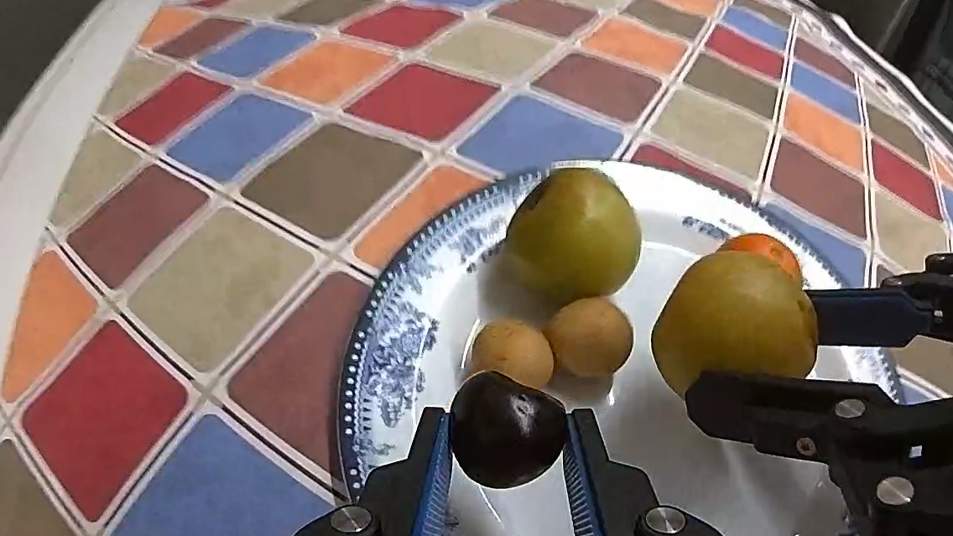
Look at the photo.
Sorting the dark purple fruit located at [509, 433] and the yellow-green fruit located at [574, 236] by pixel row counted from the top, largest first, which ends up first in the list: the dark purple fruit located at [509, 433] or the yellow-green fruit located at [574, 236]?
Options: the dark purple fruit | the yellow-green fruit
the dark purple fruit
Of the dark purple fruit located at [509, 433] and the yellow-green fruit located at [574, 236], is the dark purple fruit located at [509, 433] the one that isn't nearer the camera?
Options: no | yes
no
